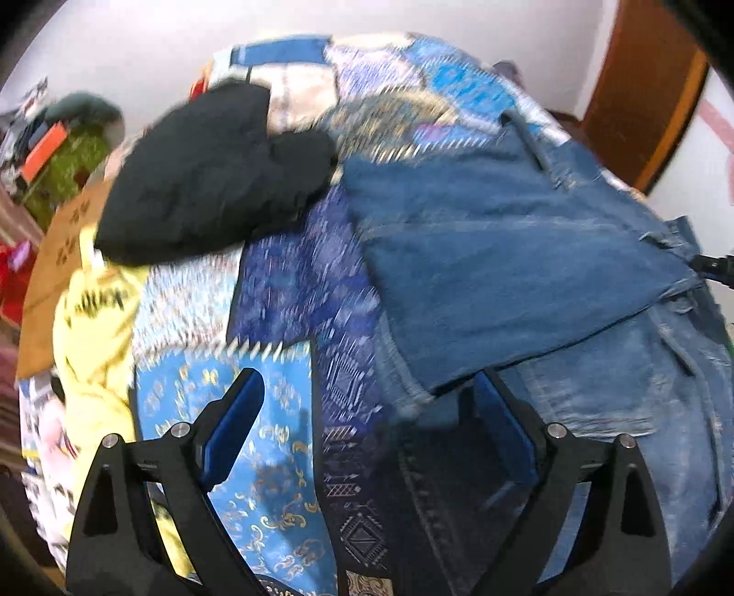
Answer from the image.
Out of the point at [484, 286] and the black garment located at [211, 170], the one further from the camera is the black garment located at [211, 170].
Between the black garment located at [211, 170] and the point at [574, 202], the distance is 375 millimeters.
In this image, the depth of the point at [196, 176] is roughly 222 millimeters.
The point at [215, 453] appears at a camera distance of 64 millimeters.
Relative to the point at [576, 289], the point at [574, 202] is further back by 81 millimeters.
